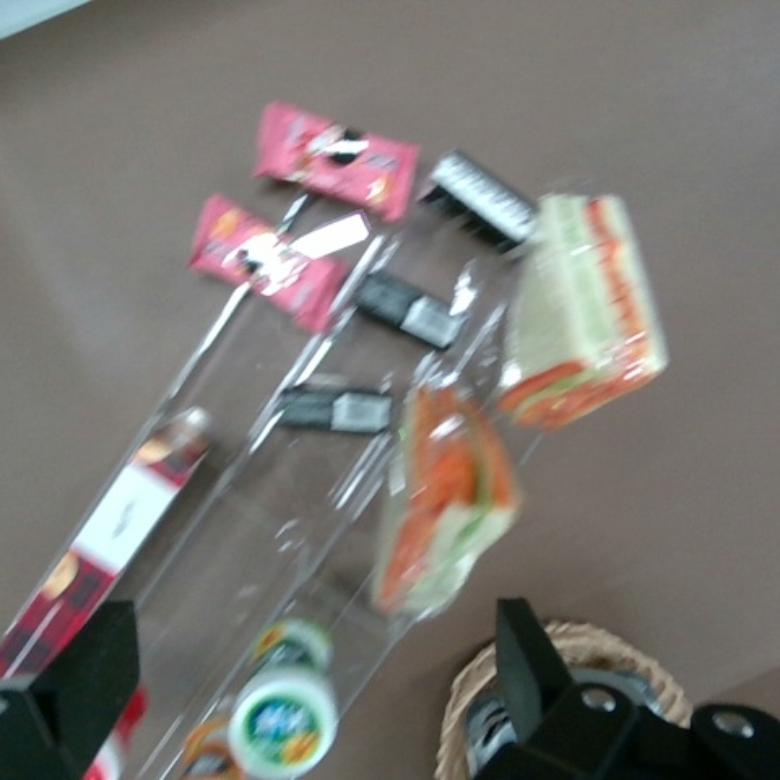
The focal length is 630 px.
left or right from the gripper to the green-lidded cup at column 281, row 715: left
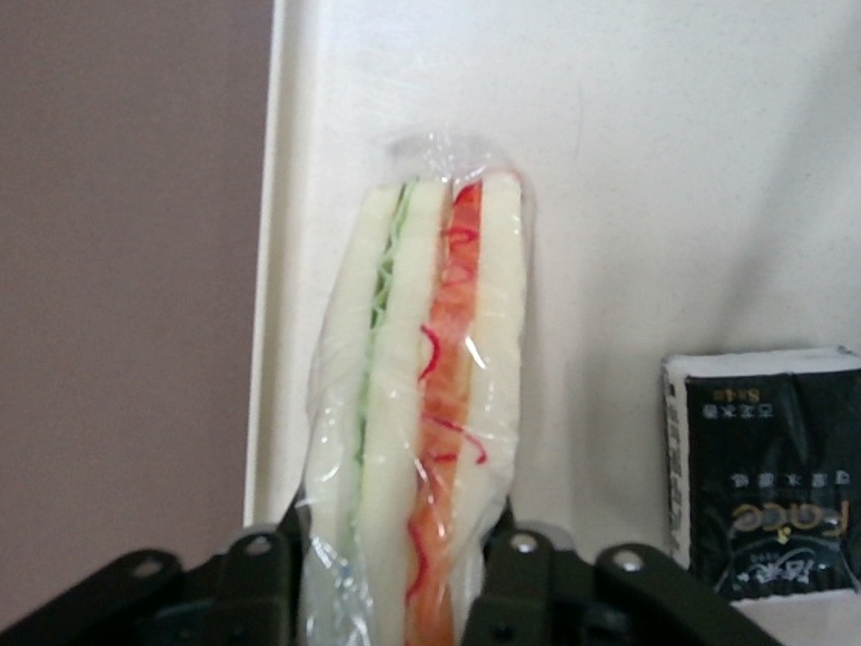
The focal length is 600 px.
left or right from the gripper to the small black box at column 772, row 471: right
